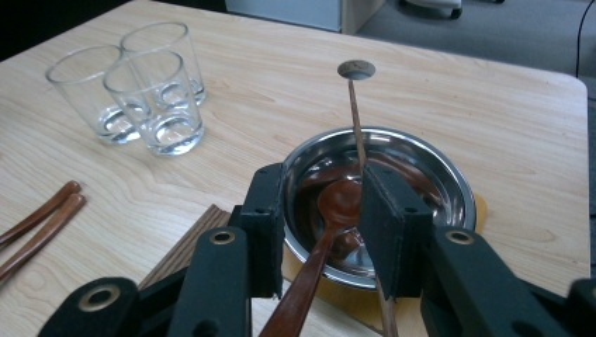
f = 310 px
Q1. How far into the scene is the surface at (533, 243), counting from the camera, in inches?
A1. 9.0 inches.

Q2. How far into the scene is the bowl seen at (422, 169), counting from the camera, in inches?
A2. 9.3 inches.

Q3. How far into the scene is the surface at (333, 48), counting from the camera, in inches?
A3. 17.5 inches.

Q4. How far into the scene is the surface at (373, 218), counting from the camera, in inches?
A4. 3.5 inches.

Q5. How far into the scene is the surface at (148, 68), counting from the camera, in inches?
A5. 12.5 inches.

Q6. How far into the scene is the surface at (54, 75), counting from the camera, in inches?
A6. 11.8 inches.

